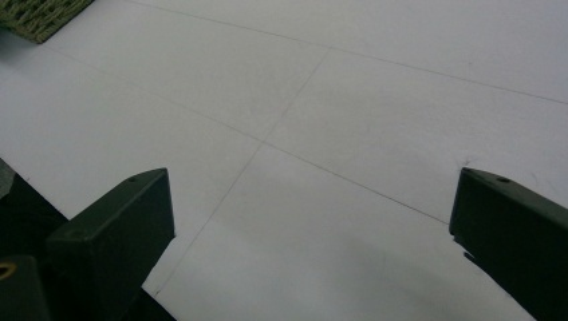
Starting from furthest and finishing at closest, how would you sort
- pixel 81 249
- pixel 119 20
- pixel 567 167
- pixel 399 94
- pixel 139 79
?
pixel 119 20, pixel 139 79, pixel 399 94, pixel 567 167, pixel 81 249

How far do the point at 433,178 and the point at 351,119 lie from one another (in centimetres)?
5.9

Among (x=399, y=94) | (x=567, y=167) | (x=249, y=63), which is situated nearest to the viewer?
(x=567, y=167)

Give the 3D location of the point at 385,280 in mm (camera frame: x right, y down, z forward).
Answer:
(48, 56, 136)

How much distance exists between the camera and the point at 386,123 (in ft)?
0.581

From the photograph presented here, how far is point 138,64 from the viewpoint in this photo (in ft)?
0.855

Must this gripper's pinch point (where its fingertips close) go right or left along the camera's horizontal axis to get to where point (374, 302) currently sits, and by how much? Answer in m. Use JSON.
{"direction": "right", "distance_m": 0.033}

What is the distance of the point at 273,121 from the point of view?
19.6cm

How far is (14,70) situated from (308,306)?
0.378 metres

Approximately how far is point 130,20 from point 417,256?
0.336 metres

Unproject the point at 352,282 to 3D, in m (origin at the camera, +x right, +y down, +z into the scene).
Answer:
(0.034, 0.058, 0.139)

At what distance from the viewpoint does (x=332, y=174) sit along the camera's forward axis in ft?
0.553

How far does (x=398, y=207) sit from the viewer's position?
15.1 centimetres

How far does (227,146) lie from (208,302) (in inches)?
3.72

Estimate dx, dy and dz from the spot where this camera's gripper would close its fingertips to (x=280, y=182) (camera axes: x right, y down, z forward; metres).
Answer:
(-0.010, 0.004, 0.061)

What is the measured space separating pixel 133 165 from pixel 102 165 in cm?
2.7

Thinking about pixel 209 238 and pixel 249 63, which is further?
pixel 249 63

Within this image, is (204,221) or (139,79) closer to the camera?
(204,221)

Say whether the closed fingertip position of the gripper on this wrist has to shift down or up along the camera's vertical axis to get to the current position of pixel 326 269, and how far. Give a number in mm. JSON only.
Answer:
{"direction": "down", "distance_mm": 46}

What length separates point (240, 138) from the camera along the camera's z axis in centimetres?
19.5

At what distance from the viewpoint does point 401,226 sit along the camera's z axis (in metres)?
0.146

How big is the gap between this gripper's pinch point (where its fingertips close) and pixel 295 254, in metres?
0.056

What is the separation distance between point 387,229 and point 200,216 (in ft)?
0.347

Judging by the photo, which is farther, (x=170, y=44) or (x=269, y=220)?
(x=170, y=44)

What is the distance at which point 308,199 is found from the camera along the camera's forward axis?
0.538 feet

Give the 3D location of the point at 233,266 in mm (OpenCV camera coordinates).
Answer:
(-26, 56, 155)

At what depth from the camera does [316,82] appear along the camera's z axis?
20.5 cm
